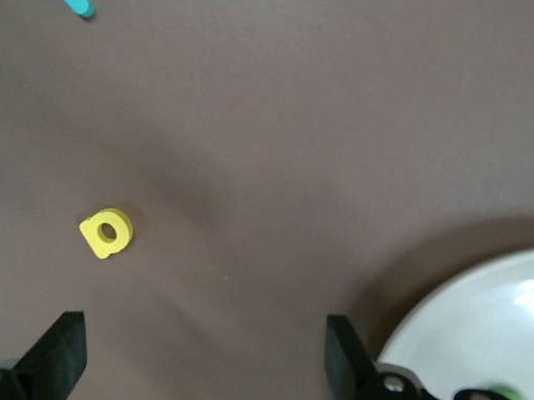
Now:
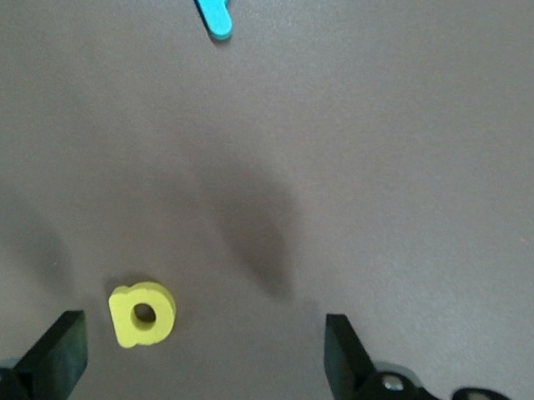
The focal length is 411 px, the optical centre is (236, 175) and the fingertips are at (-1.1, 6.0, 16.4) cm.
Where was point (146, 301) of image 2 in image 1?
[105, 221]
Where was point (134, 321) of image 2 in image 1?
[102, 237]
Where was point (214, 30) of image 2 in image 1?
[77, 11]
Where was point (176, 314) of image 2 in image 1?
[130, 227]
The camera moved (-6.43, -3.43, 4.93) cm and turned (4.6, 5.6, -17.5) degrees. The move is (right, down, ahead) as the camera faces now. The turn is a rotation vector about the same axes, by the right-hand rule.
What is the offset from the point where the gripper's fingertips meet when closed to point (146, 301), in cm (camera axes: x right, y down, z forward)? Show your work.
Same point in image 1: (105, 221)
Lens distortion: small
Corrected for the turn = (105, 221) rotated by (-4.6, -5.6, 17.5) degrees = (45, 207)
Parallax in x = 45 - 146 = -101 px
Pixels from centre = 45 - 236 = -191 px
Depth = (focal length * move right - pixels from centre * move ahead) / parallax = (411 * (-6.43) - (-191) * 4.93) / (-101) = (-2642.73 - (-941.63)) / (-101) = -1701.1 / (-101) = 16.8 cm
Right of the camera = (x - centre x) * depth / focal length = (146 - 236) * 16.8 / 411 = -3.7 cm
Down from the camera = (y - centre y) * depth / focal length = (301 - 175) * 16.8 / 411 = 5.2 cm
From the fingertips = (right, down, depth) - fingertips = (-3.7, 5.2, 16.8) - (-1.1, 6.0, 16.4) = (-2.6, -0.8, 0.4) cm
Between the fingers? maybe
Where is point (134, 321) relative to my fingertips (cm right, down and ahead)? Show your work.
Same point in image 1: (102, 237)
Lens distortion: small
Corrected for the turn = (102, 237) rotated by (-4.6, -5.6, 17.5) degrees = (36, 222)
Parallax in y = 222 - 321 = -99 px
Pixels from centre = 222 - 175 = 47 px
Depth = (focal length * move down - pixels from centre * move ahead) / parallax = (411 * (-3.43) - 47 * 4.93) / (-99) = (-1409.73 - 231.71) / (-99) = -1641.44 / (-99) = 16.6 cm
Right of the camera = (x - centre x) * depth / focal length = (134 - 236) * 16.6 / 411 = -4.1 cm
Down from the camera = (y - centre y) * depth / focal length = (321 - 175) * 16.6 / 411 = 5.9 cm
From the fingertips = (right, down, depth) - fingertips = (-4.1, 5.9, 16.6) - (-1.1, 6.0, 16.4) = (-3.0, -0.1, 0.2) cm
Between the fingers? maybe
